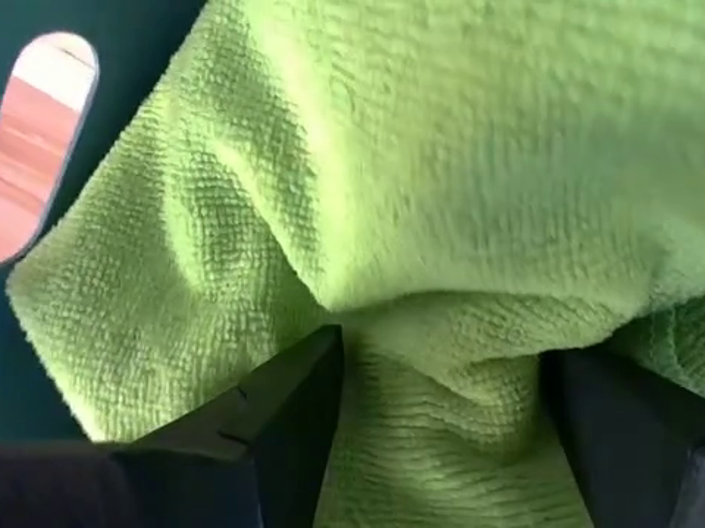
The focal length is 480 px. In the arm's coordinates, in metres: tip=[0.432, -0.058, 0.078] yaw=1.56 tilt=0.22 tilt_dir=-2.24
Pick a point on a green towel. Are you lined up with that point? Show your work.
Green towel: pixel (492, 181)
Going straight down, the gripper lands at: (449, 350)
Gap right in the image ≈ 0.009 m
Gap up in the image ≈ 0.039 m
Image right, in the arm's axes = (cos(yaw), sin(yaw)) = (cos(1.56), sin(1.56)) = (0.011, 1.000)
Image up, in the arm's axes = (-sin(yaw), cos(yaw)) = (-1.000, 0.011)
Move = gap right × image right + gap up × image up = 0.009 × (0.011, 1.000) + 0.039 × (-1.000, 0.011) = (-0.039, 0.009) m
New position = tip + move = (0.432, -0.058) + (-0.039, 0.009) = (0.393, -0.049) m
Length of the move = √((-0.039)² + 0.009²) = 0.040 m
Lined up (within 0.02 m)? 0.040 ≥ 0.02, so no
